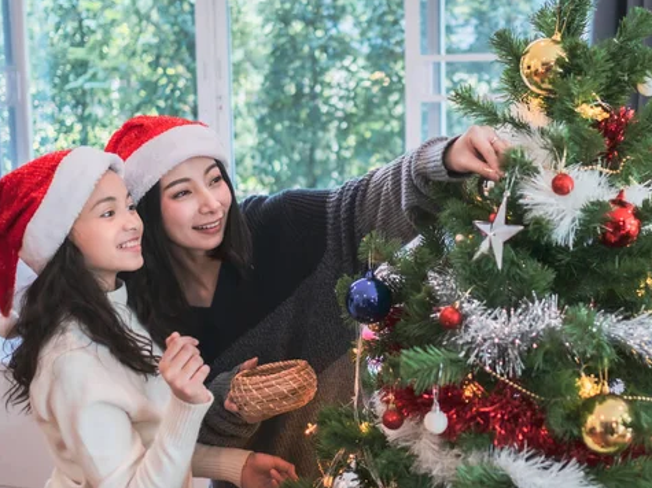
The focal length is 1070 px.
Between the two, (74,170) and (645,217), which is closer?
(645,217)

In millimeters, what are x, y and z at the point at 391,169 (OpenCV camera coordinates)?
(103, -117, 1669)

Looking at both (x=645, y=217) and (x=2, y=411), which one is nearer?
(x=645, y=217)

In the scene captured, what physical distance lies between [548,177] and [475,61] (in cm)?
193

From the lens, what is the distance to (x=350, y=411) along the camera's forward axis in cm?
142

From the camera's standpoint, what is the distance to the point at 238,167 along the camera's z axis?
344 centimetres

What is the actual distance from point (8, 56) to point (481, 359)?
2.88m

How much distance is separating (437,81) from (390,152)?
26 centimetres

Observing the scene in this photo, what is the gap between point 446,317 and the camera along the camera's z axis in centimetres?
117

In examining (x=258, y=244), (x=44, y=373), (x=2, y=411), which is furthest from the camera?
(x=2, y=411)

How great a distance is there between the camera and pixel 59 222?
158cm

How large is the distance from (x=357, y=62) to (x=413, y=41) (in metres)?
0.21

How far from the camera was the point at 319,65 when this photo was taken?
328 centimetres

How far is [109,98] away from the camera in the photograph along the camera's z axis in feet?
11.7

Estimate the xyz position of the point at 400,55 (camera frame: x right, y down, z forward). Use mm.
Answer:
(219, -558, 3163)

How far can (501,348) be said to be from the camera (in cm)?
118

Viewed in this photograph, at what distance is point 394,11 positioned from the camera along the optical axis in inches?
124

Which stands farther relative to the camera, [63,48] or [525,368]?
[63,48]

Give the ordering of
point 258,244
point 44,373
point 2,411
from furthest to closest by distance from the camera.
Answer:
point 2,411 > point 258,244 > point 44,373

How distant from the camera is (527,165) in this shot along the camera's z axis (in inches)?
47.2

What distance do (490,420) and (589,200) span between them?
266mm

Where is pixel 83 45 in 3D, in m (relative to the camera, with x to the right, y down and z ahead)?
(-0.81, -0.66, 3.58)

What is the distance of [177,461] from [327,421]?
231mm
